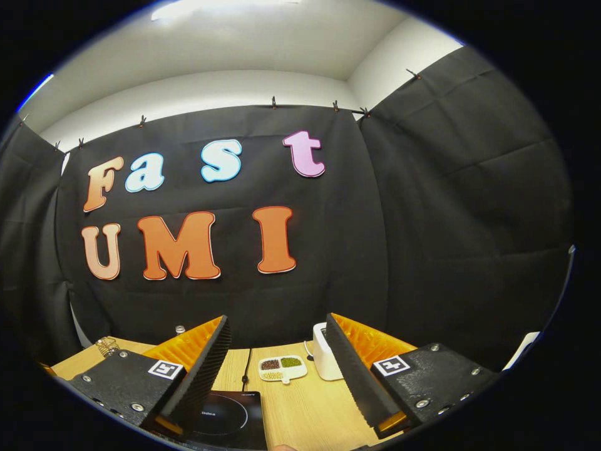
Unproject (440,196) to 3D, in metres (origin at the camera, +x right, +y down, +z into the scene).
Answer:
(0.602, -0.139, 0.687)

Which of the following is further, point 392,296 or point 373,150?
point 373,150

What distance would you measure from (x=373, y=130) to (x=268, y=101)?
0.66 m

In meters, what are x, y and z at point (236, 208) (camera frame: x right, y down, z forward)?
(-0.258, -0.081, 0.784)

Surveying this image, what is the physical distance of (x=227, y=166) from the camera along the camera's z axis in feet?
2.62

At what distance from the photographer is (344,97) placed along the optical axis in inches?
70.04

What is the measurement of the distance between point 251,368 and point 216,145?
1.07 m

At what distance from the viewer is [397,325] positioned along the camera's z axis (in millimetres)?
824

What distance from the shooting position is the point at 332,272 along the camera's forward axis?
2.806 feet

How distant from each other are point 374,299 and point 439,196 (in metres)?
0.62

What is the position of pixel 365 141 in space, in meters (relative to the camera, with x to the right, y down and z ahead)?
(0.417, -0.577, 1.082)

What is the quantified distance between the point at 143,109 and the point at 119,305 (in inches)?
68.35

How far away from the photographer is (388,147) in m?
0.93

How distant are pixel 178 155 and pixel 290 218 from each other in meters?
0.63

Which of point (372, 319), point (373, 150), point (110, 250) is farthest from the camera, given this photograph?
point (373, 150)

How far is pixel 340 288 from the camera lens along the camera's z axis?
856 millimetres

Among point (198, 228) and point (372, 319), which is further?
point (372, 319)

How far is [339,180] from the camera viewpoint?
93.8 cm

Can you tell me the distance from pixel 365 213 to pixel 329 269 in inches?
13.80

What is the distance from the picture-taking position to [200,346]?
0.298 feet

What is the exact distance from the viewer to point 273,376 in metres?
0.46

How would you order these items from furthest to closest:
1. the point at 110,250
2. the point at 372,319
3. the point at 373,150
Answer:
the point at 373,150 > the point at 372,319 > the point at 110,250

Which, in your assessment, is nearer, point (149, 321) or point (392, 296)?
point (149, 321)
